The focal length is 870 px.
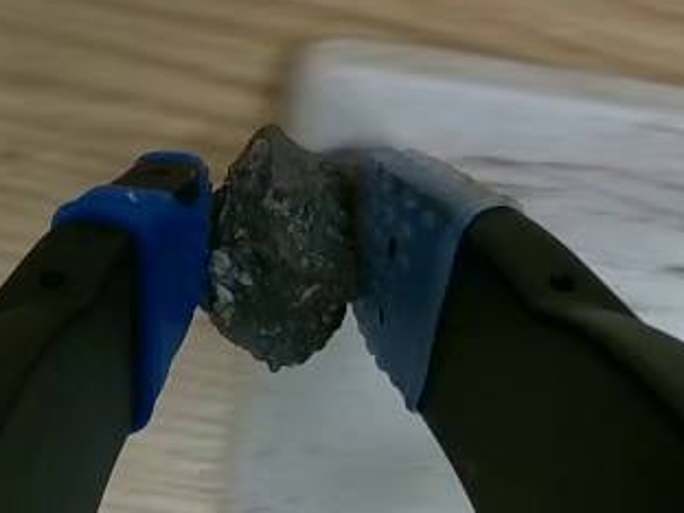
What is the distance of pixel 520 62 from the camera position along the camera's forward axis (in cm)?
11.8

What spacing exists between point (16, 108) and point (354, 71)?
0.167 ft

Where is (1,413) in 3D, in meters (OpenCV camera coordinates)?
(-0.031, 0.014, 0.076)

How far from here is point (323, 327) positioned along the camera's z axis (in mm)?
134

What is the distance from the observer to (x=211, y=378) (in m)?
0.151

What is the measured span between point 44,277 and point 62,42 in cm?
3.8

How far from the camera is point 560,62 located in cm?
11.9

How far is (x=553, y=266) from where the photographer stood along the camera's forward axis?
0.349 ft

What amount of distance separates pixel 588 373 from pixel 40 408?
0.055 metres

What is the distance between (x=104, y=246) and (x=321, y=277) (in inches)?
1.46

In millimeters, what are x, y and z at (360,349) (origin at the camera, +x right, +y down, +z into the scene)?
(2, 14, 132)

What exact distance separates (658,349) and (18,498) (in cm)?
6.5

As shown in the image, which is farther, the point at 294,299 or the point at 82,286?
the point at 294,299

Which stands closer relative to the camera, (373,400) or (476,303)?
(476,303)

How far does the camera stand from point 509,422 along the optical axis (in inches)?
4.25

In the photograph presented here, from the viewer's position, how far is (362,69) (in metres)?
0.109

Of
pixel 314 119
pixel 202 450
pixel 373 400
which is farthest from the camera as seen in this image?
pixel 202 450

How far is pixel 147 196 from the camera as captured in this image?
0.114 metres

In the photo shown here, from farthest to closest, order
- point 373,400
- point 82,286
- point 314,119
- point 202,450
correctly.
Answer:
point 202,450
point 373,400
point 314,119
point 82,286

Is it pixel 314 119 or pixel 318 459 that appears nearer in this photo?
pixel 314 119

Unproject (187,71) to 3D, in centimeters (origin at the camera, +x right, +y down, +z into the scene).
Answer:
(-2.2, -2.6, 11.9)

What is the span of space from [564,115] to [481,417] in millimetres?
39

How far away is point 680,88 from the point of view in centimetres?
11.8
